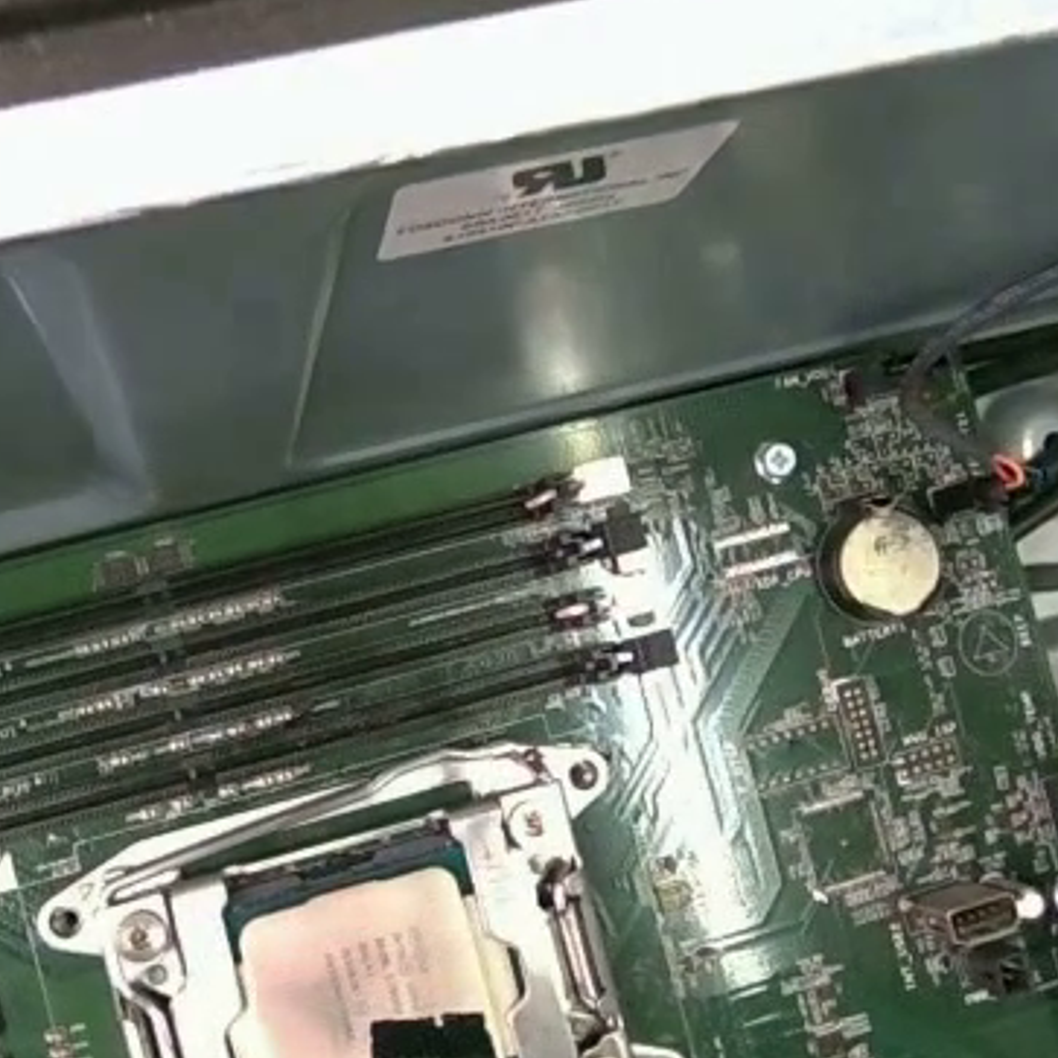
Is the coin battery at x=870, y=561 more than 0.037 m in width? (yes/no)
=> No
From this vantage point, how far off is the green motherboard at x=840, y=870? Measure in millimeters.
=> 215 mm or so.
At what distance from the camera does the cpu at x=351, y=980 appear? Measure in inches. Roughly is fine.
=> It's about 8 in away.
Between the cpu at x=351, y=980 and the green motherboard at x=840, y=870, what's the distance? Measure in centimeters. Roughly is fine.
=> Roughly 9 cm in a straight line.
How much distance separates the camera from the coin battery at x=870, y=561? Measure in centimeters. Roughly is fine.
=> Maybe 21 cm.
